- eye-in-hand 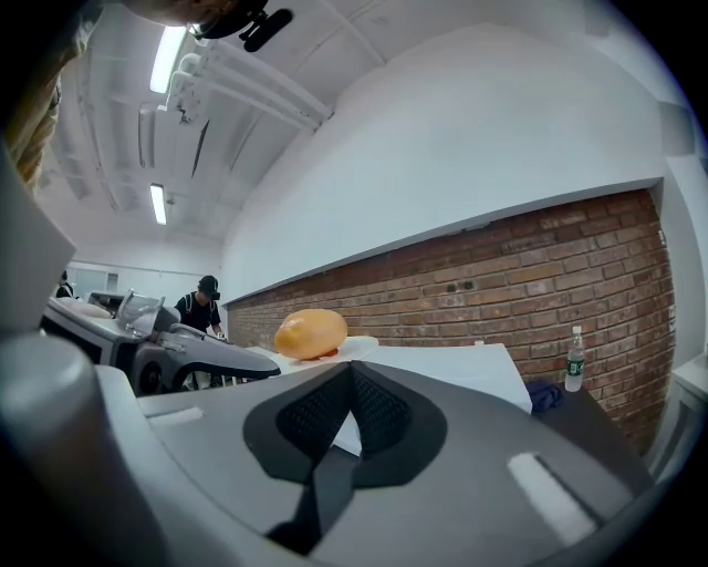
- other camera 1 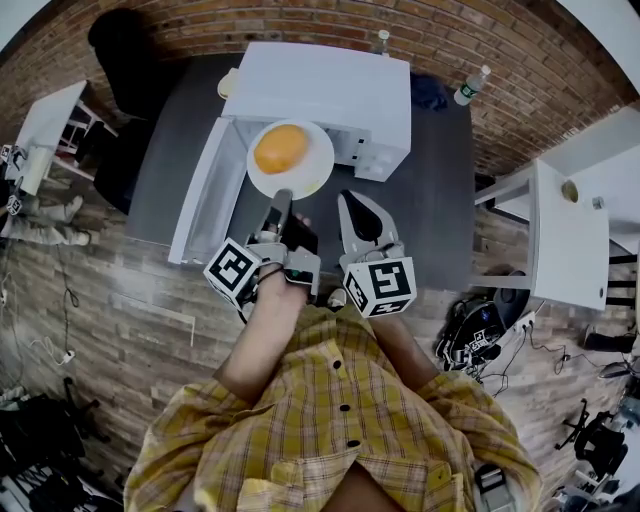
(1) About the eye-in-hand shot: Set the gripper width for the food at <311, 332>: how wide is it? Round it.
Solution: 0.06 meters.
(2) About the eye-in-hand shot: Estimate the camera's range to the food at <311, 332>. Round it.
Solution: 0.18 meters.
